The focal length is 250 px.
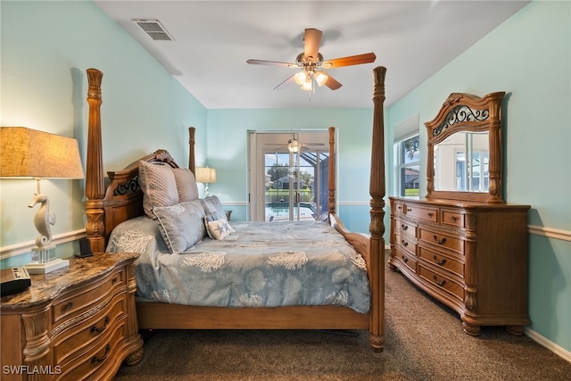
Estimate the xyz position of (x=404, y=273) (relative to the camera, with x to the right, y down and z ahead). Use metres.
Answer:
(1.50, 1.05, 3.12)

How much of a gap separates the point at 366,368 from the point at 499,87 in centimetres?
265

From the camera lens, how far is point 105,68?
205 centimetres

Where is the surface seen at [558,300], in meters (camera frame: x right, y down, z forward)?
(1.99, 0.80, 1.80)

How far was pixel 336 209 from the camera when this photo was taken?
15.8 feet

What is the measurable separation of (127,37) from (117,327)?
2459 millimetres

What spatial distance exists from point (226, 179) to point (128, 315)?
3276 millimetres

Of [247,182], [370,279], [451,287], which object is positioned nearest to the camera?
[370,279]

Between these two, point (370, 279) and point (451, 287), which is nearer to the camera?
point (370, 279)

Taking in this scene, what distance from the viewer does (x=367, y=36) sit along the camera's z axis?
7.77 feet

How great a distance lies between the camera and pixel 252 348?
1866mm

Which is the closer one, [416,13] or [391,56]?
[416,13]

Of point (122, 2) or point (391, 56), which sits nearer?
point (122, 2)

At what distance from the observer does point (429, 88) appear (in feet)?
11.2

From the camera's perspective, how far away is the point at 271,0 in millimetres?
1906

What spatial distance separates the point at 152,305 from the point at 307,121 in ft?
12.7

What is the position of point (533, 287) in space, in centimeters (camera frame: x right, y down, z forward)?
(198, 78, 198)

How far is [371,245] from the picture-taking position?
1779mm

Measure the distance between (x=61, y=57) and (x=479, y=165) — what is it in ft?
11.8

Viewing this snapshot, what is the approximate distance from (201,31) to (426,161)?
312 centimetres

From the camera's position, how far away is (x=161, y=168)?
2219 millimetres

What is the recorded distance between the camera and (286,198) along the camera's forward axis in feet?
16.4

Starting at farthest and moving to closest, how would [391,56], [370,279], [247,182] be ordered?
1. [247,182]
2. [391,56]
3. [370,279]
